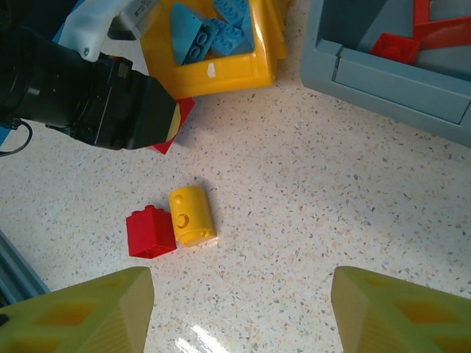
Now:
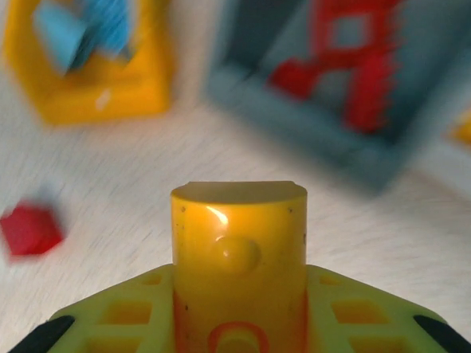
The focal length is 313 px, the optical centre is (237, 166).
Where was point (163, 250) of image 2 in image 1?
[264, 225]
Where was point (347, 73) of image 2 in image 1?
[454, 41]
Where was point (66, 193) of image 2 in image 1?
[178, 176]
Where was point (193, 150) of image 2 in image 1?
[292, 131]
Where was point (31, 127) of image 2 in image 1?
hidden
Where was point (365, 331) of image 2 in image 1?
on the gripper
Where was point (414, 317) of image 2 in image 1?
on the gripper
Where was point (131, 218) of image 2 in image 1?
[234, 196]
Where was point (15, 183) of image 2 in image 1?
[139, 170]
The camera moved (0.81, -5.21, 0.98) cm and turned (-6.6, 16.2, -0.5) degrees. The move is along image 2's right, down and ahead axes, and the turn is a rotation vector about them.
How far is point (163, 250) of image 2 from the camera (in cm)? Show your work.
Same point in image 1: (264, 225)
Lens distortion: small
With the camera's turn undone = (264, 225) rotated by (6.6, -16.2, 0.5) degrees = (174, 189)
Disparity in y = 189 - 250 = -61 px
Pixels from centre = 189 - 166 = 23 px
Depth = (focal length * move down - pixels from centre * move ahead) / disparity = (313 * (-5.21) - 23 * 0.98) / (-61) = (-1630.73 - 22.54) / (-61) = -1653.27 / (-61) = 27.1 cm
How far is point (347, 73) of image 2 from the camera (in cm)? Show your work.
Same point in image 1: (454, 41)
Lens distortion: small
With the camera's turn undone = (454, 41) rotated by (6.6, -16.2, 0.5) degrees = (350, 19)
Disparity in y = 19 - 73 = -54 px
Pixels from centre = 19 - 166 = -147 px
Depth = (focal length * move down - pixels from centre * move ahead) / disparity = (313 * (-5.21) - (-147) * 0.98) / (-54) = (-1630.73 - (-144.06)) / (-54) = -1486.67 / (-54) = 27.5 cm
